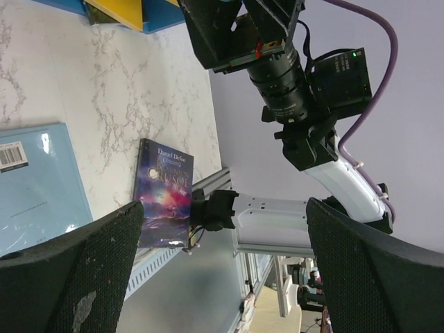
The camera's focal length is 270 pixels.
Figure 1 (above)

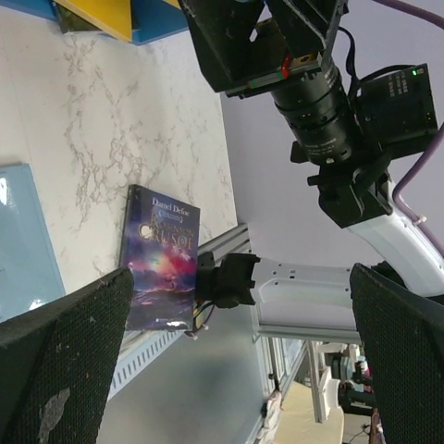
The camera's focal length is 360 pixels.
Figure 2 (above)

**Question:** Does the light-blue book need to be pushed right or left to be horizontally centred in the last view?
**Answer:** Right

